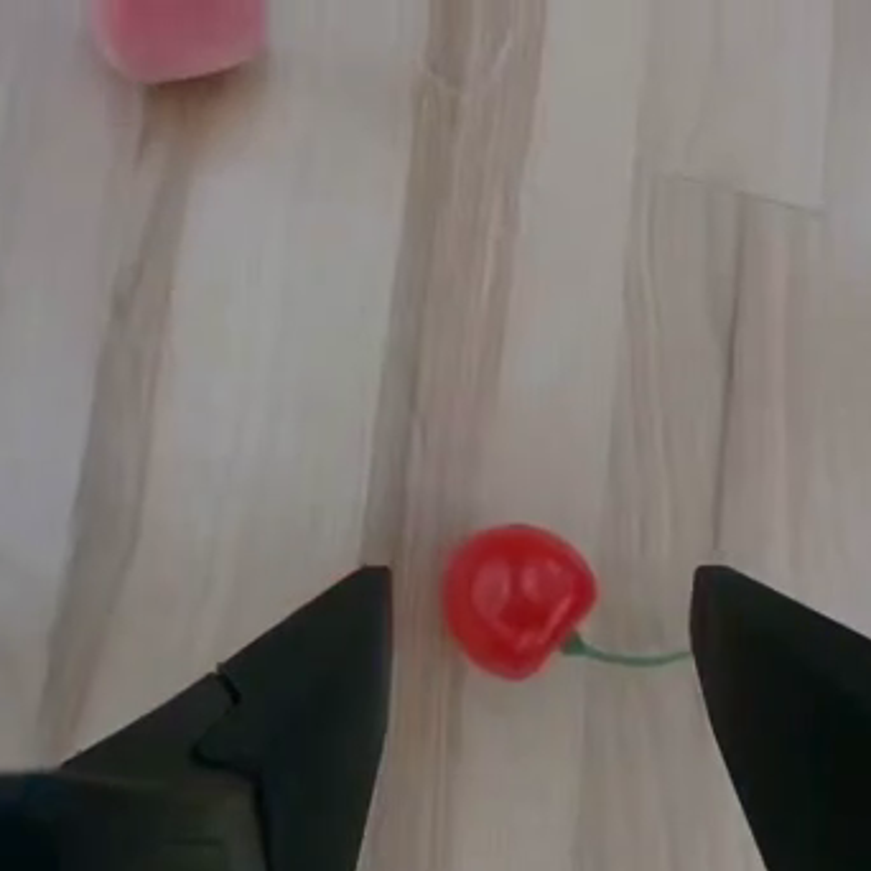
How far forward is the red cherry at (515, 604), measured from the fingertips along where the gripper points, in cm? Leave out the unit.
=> 2.3
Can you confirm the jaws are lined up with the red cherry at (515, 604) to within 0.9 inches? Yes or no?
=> Yes.
